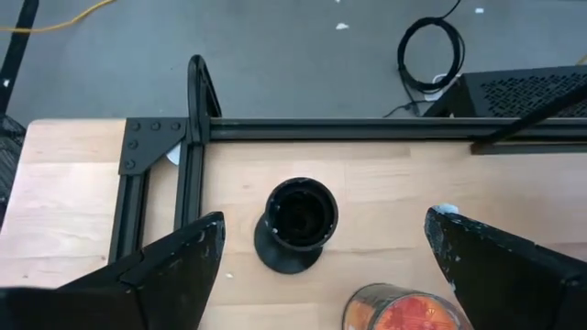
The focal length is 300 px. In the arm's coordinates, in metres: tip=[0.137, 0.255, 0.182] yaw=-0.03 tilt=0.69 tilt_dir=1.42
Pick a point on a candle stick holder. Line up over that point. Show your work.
Candle stick holder: at (295, 223)
Spot straight below the gripper: (310, 231)
Offset right in the picture: about -0.005 m
Offset up in the picture: about 0.006 m
Picture right, in the arm's axes = (cos(yaw), sin(yaw)) = (cos(-0.03), sin(-0.03)) = (1.000, -0.030)
Picture up, in the arm's axes = (-sin(yaw), cos(yaw)) = (0.030, 1.000)
Move = offset right * picture right + offset up * picture up = -0.005 * (1.000, -0.030) + 0.006 * (0.030, 1.000) = (-0.005, 0.006) m
Goal = tip + move = (0.137, 0.255) + (-0.005, 0.006) = (0.132, 0.261) m
Distance to move = sqrt((-0.005)^2 + 0.006^2) = 0.008 m
Lined up before moving (within 0.02 m)? 0.008 < 0.02, so yes
